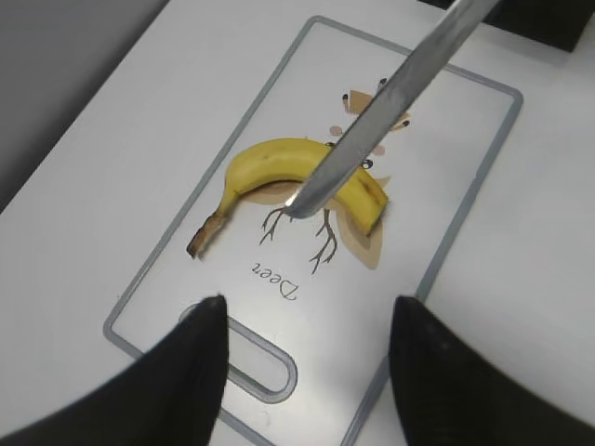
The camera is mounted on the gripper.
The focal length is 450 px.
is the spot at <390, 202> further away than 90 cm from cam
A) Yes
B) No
B
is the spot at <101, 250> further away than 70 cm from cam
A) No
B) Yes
A
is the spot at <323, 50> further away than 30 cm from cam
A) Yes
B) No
A
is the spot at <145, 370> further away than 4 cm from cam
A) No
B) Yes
B
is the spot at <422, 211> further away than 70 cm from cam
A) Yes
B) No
B
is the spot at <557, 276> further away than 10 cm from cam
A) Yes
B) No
A
